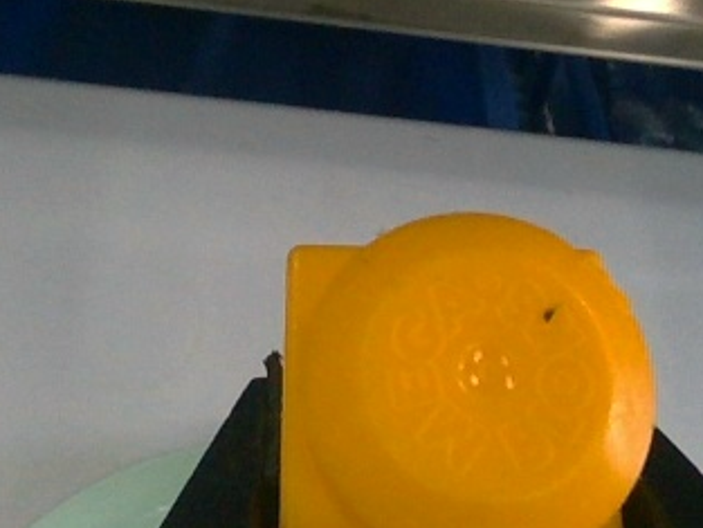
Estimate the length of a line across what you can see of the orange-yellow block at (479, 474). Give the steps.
Actual span ≈ 2.9 cm
Edge pixels: (281, 469), (635, 478)
Span in pixels = √((635 - 281)² + (478 - 469)²) = 354 px
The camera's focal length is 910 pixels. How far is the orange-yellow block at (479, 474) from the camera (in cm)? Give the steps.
Distance from the camera = focal length × actual span / span in pixels = 910 × 2.9 / 354 = 7.5 cm
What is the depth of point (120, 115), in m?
0.382
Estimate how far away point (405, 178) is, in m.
0.381
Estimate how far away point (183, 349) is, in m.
0.320
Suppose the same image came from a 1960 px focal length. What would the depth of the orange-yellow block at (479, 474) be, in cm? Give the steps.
Distance from the camera = focal length × actual span / span in pixels = 1960 × 2.9 / 354 = 16.1 cm
